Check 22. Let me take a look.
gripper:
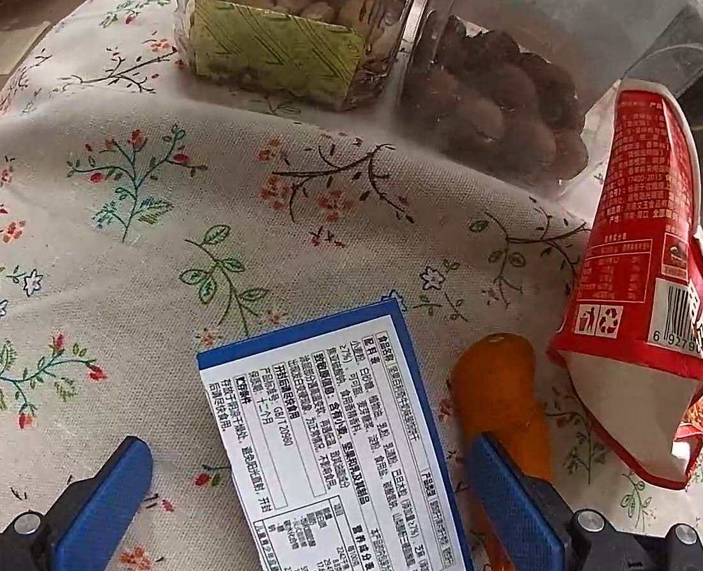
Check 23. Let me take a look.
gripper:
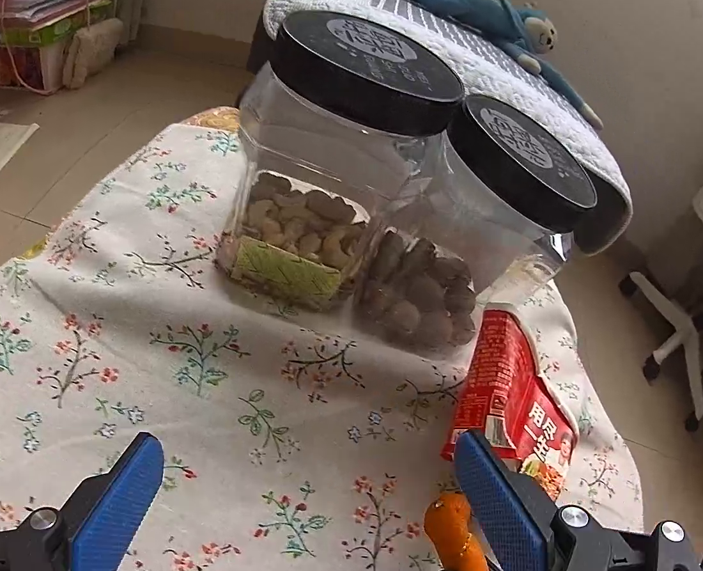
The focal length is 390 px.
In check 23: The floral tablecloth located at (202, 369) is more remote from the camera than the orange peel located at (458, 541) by 49 millimetres.
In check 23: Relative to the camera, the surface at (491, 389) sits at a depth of 189 millimetres.
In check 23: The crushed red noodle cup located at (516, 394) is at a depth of 199 millimetres.
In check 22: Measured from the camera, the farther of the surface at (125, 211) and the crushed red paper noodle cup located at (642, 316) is the surface at (125, 211).
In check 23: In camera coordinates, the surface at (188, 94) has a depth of 841 millimetres.
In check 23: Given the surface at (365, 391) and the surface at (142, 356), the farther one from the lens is the surface at (365, 391).
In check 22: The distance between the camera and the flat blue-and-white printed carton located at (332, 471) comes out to 88 millimetres.
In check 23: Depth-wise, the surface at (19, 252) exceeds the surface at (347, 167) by 284 millimetres.
